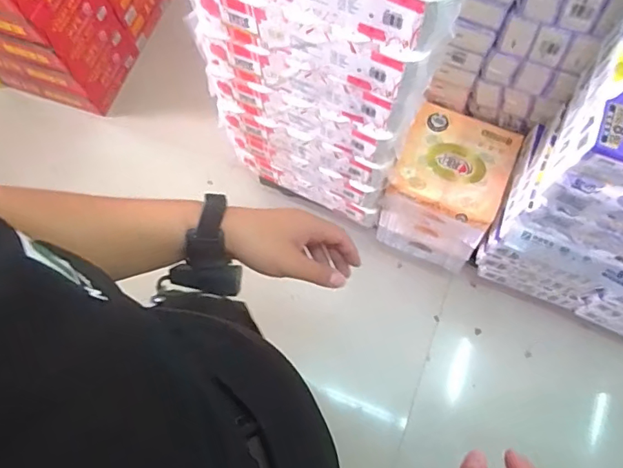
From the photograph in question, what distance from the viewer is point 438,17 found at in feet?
2.316

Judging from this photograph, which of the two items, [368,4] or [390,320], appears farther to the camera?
[390,320]

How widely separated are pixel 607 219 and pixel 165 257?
76.7 cm

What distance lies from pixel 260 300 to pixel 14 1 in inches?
39.80

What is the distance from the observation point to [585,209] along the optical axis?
0.860 metres

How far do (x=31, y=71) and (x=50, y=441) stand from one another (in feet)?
4.649

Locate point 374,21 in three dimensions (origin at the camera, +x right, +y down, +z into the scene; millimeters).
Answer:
(95, -322, 745)

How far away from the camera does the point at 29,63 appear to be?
1.443 meters

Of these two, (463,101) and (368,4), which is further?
(463,101)

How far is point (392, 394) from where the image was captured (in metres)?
1.428

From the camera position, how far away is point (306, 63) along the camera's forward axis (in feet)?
2.940

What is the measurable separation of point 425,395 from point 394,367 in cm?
13.7

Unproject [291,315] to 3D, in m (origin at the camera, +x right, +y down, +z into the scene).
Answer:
(-0.062, 0.254, 1.534)

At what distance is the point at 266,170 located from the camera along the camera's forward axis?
136.8cm

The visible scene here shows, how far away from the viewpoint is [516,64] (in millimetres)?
1009

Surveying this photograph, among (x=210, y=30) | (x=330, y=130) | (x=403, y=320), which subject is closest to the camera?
(x=210, y=30)

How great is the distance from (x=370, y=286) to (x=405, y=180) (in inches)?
16.87

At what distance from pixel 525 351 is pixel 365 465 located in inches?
22.07

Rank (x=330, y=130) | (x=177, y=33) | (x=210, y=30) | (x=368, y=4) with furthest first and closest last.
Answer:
(x=177, y=33) > (x=330, y=130) > (x=210, y=30) > (x=368, y=4)

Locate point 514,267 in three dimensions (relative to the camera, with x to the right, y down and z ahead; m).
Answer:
(0.494, 0.082, 1.186)

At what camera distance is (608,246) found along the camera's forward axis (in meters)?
0.929

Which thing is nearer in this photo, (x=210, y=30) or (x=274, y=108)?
(x=210, y=30)

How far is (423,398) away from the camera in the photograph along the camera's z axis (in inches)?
57.77
